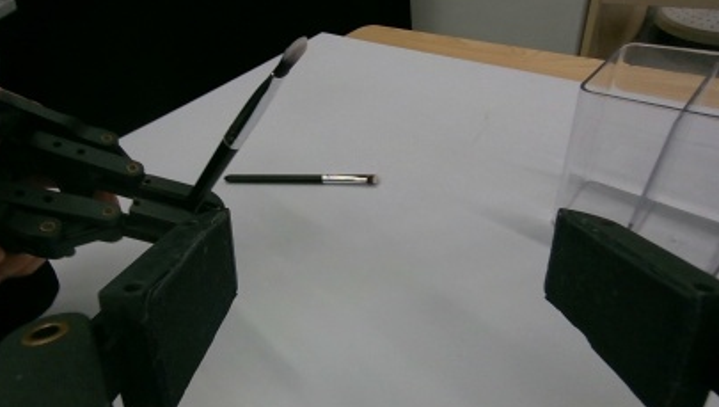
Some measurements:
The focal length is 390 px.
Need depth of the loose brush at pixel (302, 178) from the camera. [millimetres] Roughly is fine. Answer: Approximately 339 mm.
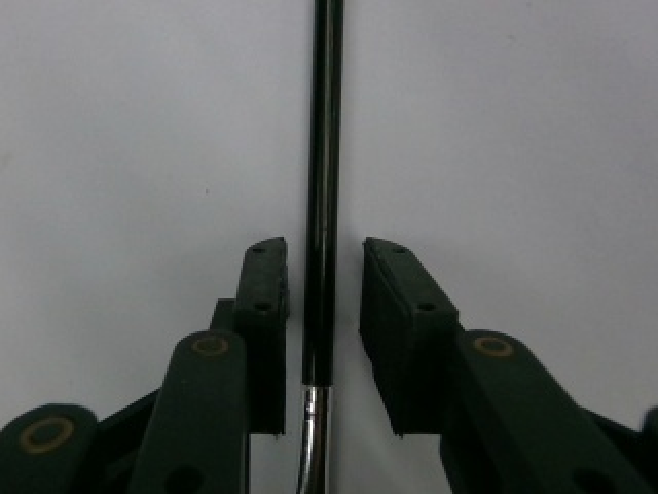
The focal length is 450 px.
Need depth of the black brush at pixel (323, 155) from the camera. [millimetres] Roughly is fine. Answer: Approximately 112 mm.
